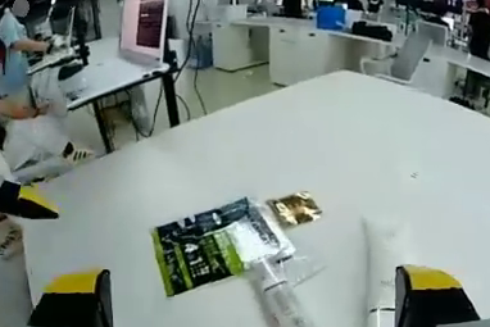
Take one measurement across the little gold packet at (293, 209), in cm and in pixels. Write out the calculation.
True span ≈ 6.8 cm
Endpoints: (274, 215), (318, 203)
Span in the image = √((318 − 274)² + (215 − 203)²) = 46 px
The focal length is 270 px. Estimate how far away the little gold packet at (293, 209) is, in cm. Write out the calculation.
Depth = focal length × true span / span in the image = 270 × 6.8 / 46 = 39.9 cm
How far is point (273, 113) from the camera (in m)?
0.684
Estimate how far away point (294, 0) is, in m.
3.917
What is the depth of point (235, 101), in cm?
271.3
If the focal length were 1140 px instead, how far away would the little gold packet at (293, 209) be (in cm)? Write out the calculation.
Depth = focal length × true span / span in the image = 1140 × 6.8 / 46 = 168.5 cm
